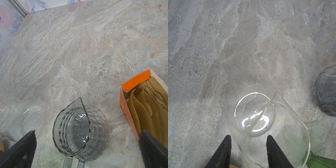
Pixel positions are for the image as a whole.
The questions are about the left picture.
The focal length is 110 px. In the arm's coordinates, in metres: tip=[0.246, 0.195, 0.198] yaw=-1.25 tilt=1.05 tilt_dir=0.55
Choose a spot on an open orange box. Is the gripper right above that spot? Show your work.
Open orange box: at (131, 85)
Going straight down, the gripper lands at: (117, 141)
Error right in the image ≈ 0.047 m
Error up in the image ≈ 0.071 m
Image right, in the arm's axes = (cos(yaw), sin(yaw)) = (cos(-1.25), sin(-1.25)) = (0.315, -0.949)
Image up, in the arm's axes = (-sin(yaw), cos(yaw)) = (0.949, 0.315)
Move = error right * image right + error up * image up = 0.047 * (0.315, -0.949) + 0.071 * (0.949, 0.315) = (0.082, -0.022) m
Goal = tip + move = (0.246, 0.195) + (0.082, -0.022) = (0.328, 0.173) m
Distance to move = sqrt(0.082^2 + (-0.022)^2) = 0.085 m
Lined up (within 0.02 m)? 0.085 >= 0.02, so no
